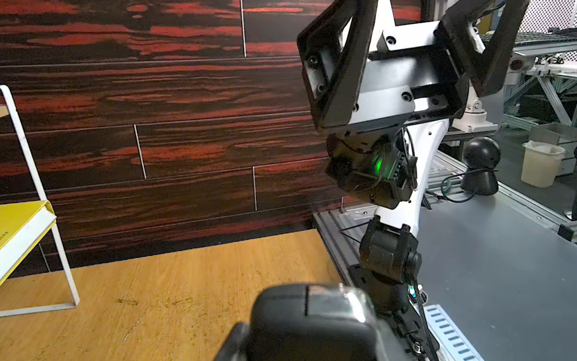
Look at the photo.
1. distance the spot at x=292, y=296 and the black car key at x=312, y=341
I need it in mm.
About 10 mm
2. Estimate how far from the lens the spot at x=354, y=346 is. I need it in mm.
About 70 mm
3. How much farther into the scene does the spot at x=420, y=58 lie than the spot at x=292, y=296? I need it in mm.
About 154 mm
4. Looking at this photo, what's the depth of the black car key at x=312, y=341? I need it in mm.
About 70 mm
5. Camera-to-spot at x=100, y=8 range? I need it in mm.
About 536 mm
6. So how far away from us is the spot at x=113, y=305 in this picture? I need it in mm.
About 579 mm
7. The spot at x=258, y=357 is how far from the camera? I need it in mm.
About 73 mm
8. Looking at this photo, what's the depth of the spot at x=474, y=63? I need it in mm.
About 212 mm
